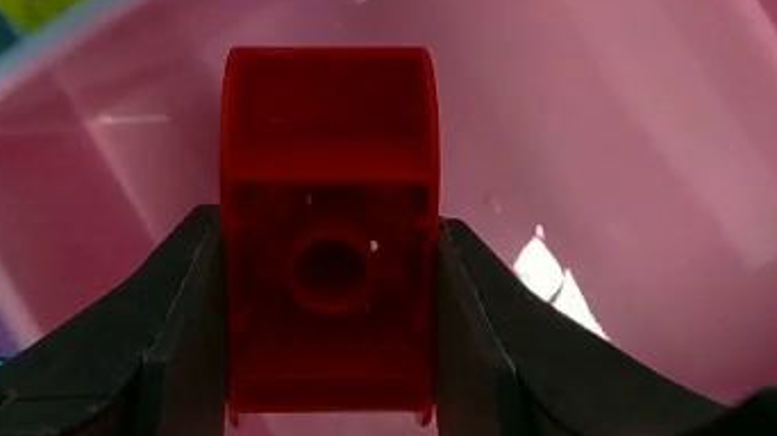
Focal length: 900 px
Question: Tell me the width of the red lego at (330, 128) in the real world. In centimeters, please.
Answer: about 3.1 centimeters

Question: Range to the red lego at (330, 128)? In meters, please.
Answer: about 0.138 meters

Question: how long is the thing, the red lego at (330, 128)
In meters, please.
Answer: about 0.055 meters

